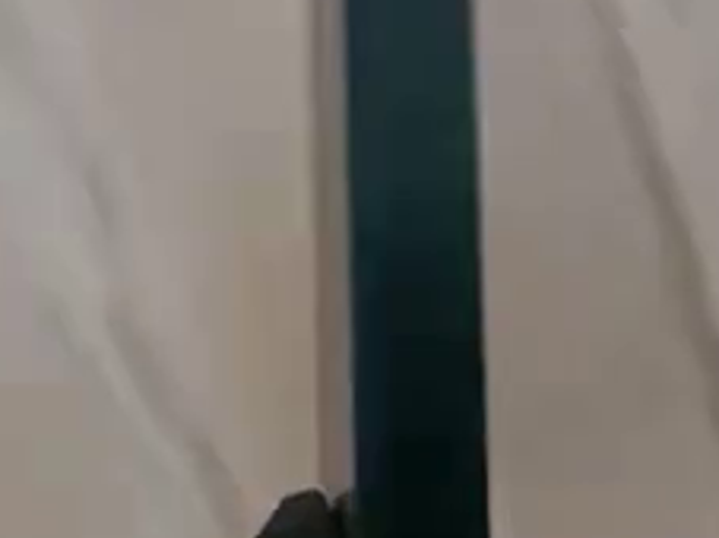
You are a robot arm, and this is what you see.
1. closest to cam between point (52, 134) and point (413, 390)? Answer in a sentence.
Of point (52, 134) and point (413, 390), the camera is closer to point (413, 390).
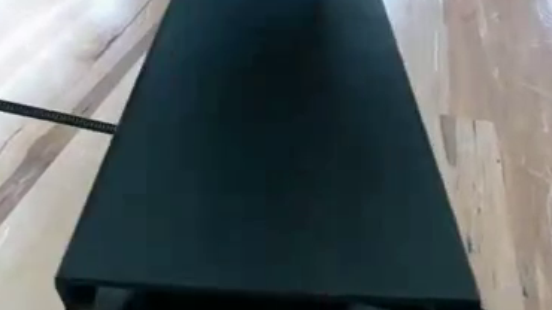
2. closest to cam between point (23, 121) and point (66, 301)? Answer in a sentence.
Of point (23, 121) and point (66, 301), the camera is closer to point (66, 301).
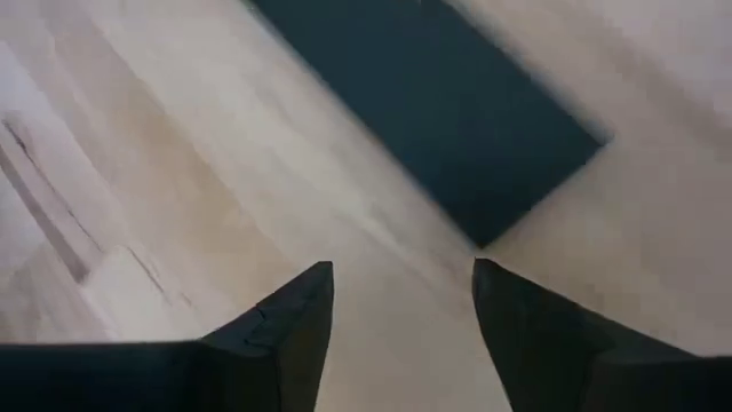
3. closest to cam between point (16, 149) and point (633, 107)? Answer in a sentence.
Of point (16, 149) and point (633, 107), the camera is closer to point (633, 107).
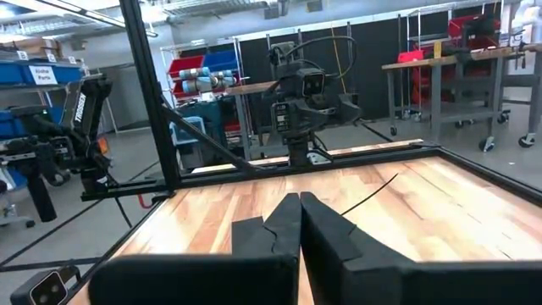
4. closest to cam between point (416, 224) and point (493, 143)? Answer in a sentence.
Of point (416, 224) and point (493, 143), the camera is closer to point (416, 224).
